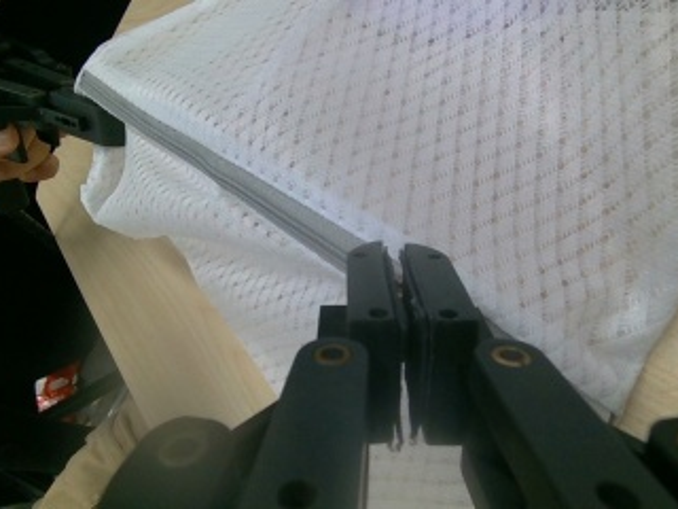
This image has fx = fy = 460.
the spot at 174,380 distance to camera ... 25.8 cm
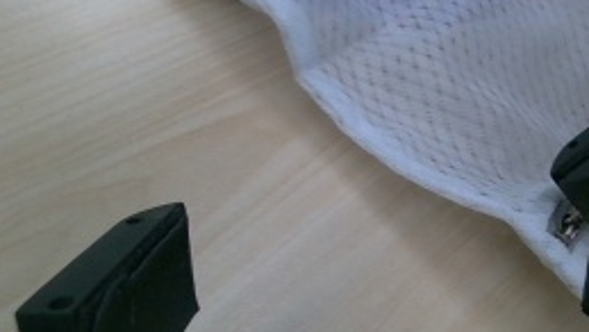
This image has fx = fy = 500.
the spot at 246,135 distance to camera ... 19.3 cm
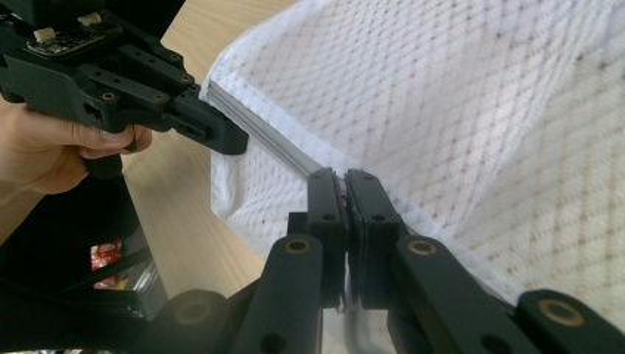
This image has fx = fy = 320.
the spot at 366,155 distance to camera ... 14.3 cm
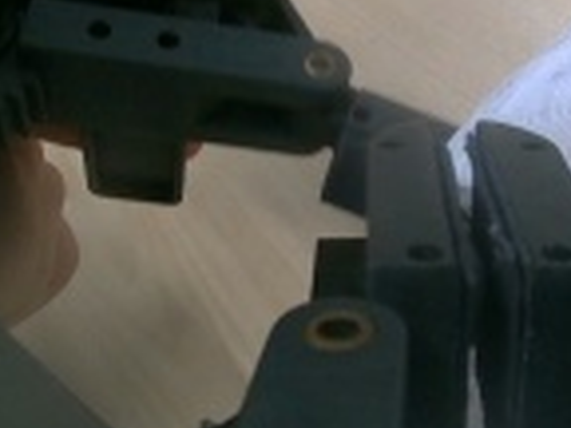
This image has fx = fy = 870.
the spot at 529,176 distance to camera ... 10.4 cm
